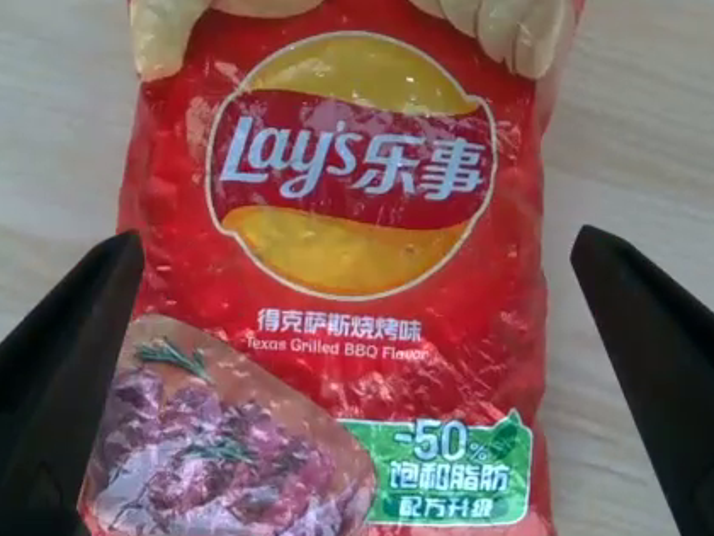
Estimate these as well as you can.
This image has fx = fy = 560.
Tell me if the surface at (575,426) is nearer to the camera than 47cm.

yes

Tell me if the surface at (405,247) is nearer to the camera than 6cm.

no

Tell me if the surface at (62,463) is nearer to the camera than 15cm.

yes

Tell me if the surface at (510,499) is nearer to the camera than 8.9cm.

no

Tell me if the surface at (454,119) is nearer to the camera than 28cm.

yes

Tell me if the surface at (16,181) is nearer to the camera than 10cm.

no

